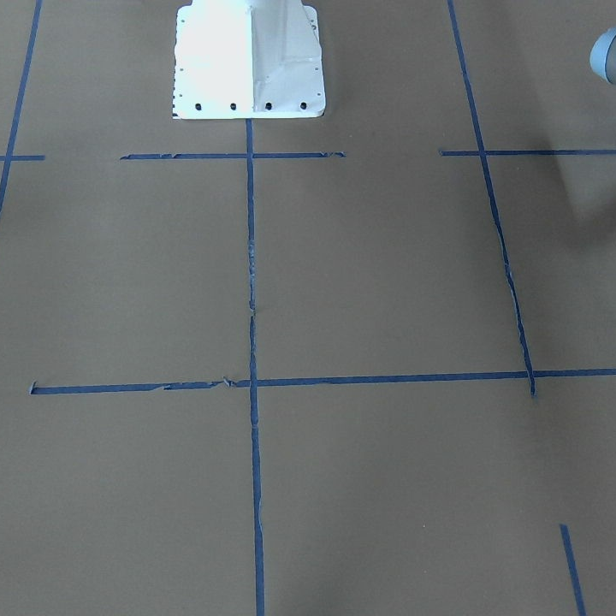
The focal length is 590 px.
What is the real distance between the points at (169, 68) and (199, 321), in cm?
50.1
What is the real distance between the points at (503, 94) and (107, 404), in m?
0.86
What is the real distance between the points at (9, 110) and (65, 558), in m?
0.74
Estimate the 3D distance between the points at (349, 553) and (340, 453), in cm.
12.7
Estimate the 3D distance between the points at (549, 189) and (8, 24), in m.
1.02
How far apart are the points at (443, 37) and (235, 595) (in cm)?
102.8
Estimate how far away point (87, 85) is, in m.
1.04
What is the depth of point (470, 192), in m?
0.99
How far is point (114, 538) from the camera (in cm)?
74.7
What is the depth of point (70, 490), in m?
0.76
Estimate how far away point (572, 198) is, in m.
0.99
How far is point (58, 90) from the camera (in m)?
1.03
